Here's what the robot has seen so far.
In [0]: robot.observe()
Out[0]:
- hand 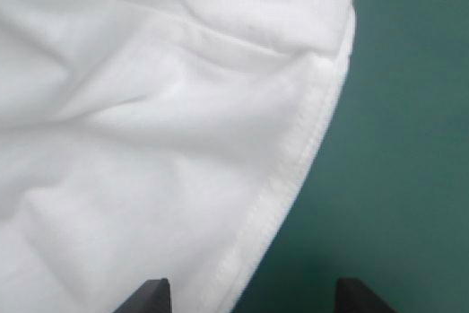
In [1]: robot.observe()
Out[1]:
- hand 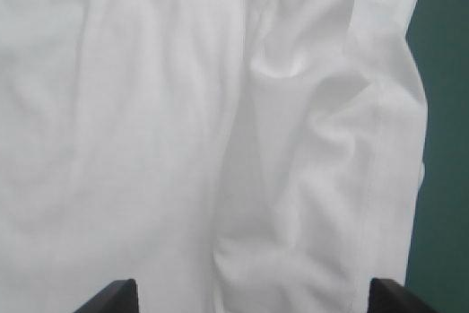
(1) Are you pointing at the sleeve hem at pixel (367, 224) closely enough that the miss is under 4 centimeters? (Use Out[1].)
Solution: No
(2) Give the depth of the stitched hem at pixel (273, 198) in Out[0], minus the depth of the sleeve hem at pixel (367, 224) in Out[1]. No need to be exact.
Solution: -8 centimeters
